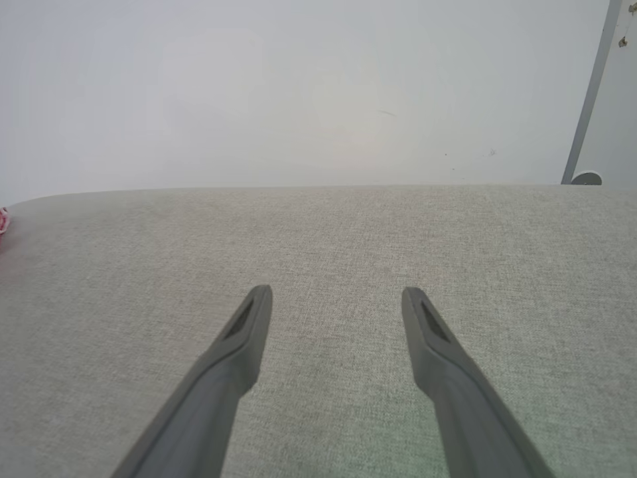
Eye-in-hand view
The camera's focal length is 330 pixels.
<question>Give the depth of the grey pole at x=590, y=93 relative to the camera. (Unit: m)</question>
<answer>Close to 0.413 m.</answer>
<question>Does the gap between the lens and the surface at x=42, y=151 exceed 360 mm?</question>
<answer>Yes</answer>
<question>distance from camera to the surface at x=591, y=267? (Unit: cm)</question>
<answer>That's 18.2 cm.</answer>
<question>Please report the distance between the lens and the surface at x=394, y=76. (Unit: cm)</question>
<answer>It's roughly 43.8 cm from the lens.</answer>
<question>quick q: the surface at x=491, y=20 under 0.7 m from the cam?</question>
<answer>Yes</answer>
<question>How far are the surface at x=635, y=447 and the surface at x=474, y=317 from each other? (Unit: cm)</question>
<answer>About 7.6 cm apart.</answer>
